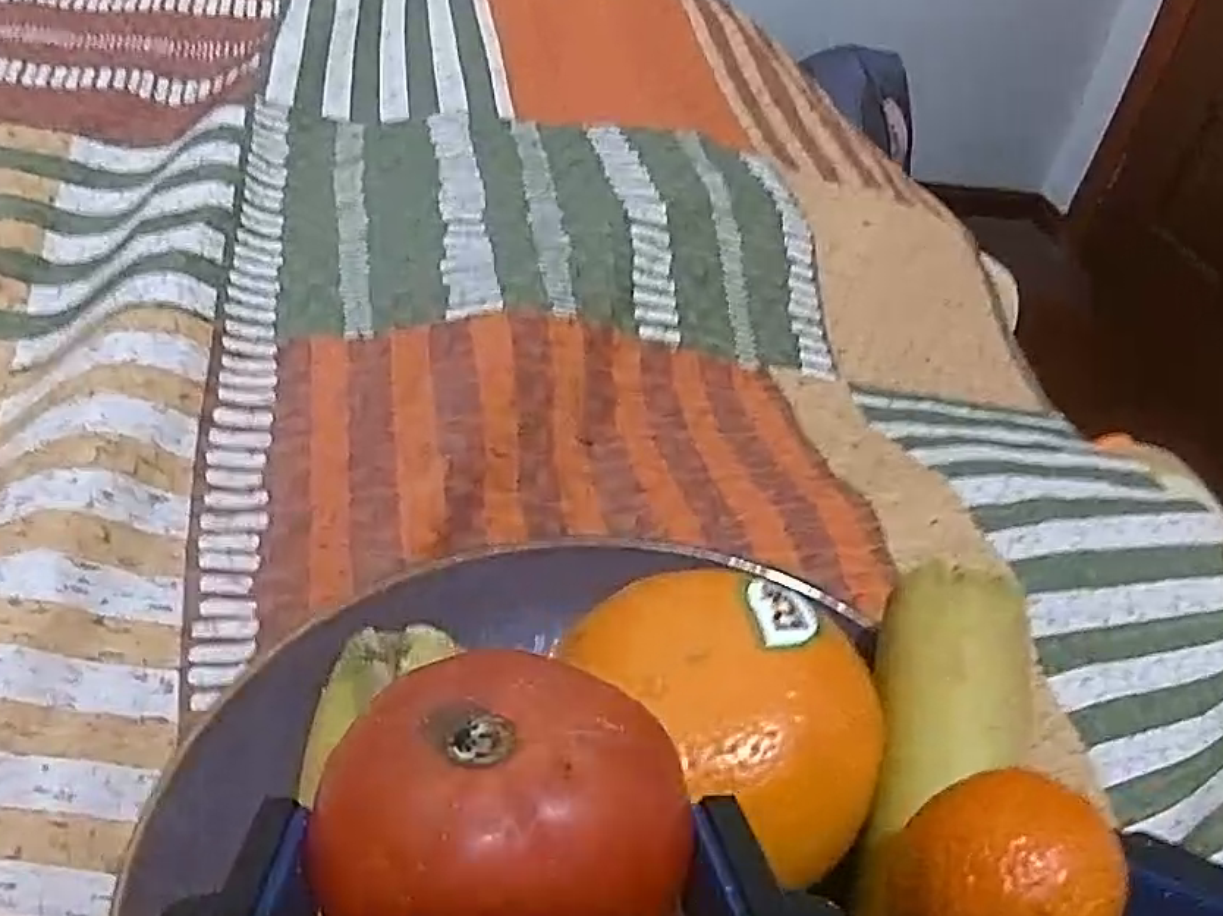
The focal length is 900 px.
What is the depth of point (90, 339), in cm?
23.0
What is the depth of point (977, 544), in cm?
23.8
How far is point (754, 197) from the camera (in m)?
0.326
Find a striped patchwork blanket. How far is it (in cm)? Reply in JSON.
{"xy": [75, 321], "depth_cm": 24.6}
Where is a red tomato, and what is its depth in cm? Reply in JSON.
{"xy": [499, 831], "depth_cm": 9.7}
